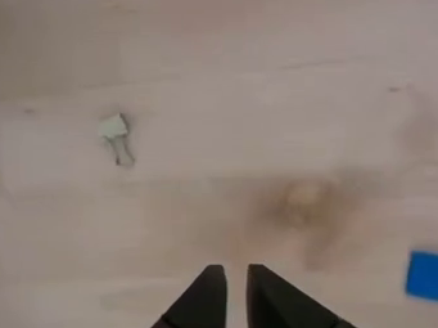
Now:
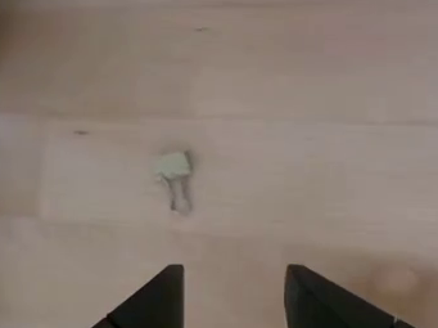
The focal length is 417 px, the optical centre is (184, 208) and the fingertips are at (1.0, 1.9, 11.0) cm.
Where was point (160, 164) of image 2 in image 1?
[102, 128]
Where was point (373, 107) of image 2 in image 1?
[267, 56]
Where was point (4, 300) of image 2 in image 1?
out of view
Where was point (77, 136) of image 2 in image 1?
[25, 115]
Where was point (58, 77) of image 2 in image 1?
out of view
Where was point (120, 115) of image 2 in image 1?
[59, 90]
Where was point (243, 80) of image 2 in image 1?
[160, 46]
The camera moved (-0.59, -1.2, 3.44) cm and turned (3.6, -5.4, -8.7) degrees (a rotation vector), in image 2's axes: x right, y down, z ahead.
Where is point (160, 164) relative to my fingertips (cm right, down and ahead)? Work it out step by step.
Match in image 1: (102, 128)
Lens distortion: small
Corrected for the turn = (102, 128) rotated by (-3.6, 5.4, 8.7) degrees = (153, 147)
Disparity in y = 147 − 164 = -17 px
Pixels from centre = 147 − 208 = -61 px
Depth = (focal length × move down − pixels from centre × move ahead) / disparity = (417 × (-1.2) − (-61) × 3.44) / (-17) = (-500.4 − (-209.84)) / (-17) = -290.56 / (-17) = 17.1 cm
Right of the camera = (x − centre x) × depth / focal length = (160 − 184) × 17.1 / 417 = -1.0 cm
Down from the camera = (y − centre y) × depth / focal length = (164 − 208) × 17.1 / 417 = -1.8 cm
Offset = (right, down, depth) − fingertips = (-1.0, -1.8, 17.1) − (1.0, 1.9, 11.0) = (-2.0, -3.7, 6.1) cm
Between the fingers? no
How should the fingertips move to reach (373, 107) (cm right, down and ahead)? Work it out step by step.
Match in image 1: (267, 56)
Lens distortion: small
Corrected for the turn = (267, 56) rotated by (-3.6, 5.4, 8.7) degrees = (327, 99)
Disparity in x = 327 − 373 = -46 px
Pixels from centre = 327 − 184 = 143 px
Depth = (focal length × move right − pixels from centre × move ahead) / disparity = (417 × (-0.59) − 143 × 3.44) / (-46) = (-246.03 − 491.92) / (-46) = -737.95 / (-46) = 16.0 cm
Right of the camera = (x − centre x) × depth / focal length = (373 − 184) × 16.0 / 417 = 7.3 cm
Down from the camera = (y − centre y) × depth / focal length = (107 − 208) × 16.0 / 417 = -3.9 cm
Offset = (right, down, depth) − fingertips = (7.3, -3.9, 16.0) − (1.0, 1.9, 11.0) = (6.3, -5.8, 5.0) cm
Between the fingers? no
